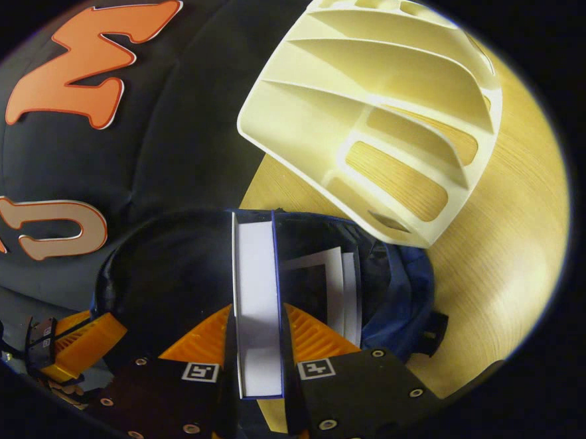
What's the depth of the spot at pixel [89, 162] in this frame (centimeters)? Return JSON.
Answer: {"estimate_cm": 25.6}
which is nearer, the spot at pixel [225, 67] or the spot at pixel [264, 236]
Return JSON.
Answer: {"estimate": "spot at pixel [264, 236]"}
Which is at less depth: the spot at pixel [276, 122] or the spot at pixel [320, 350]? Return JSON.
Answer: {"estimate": "spot at pixel [320, 350]"}
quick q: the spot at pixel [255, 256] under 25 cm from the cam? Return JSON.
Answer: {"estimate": true}
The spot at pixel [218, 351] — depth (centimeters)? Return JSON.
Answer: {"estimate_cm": 8.1}
